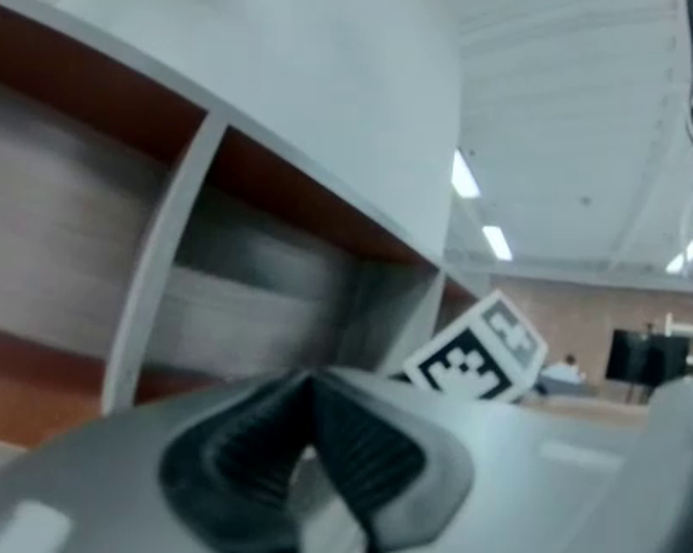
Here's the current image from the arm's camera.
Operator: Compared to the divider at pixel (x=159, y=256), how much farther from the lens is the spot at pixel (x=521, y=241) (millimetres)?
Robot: 3993 mm
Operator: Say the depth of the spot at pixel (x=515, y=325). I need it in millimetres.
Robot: 190 mm
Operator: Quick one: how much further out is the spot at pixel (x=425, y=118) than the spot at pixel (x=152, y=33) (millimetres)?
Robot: 415 mm
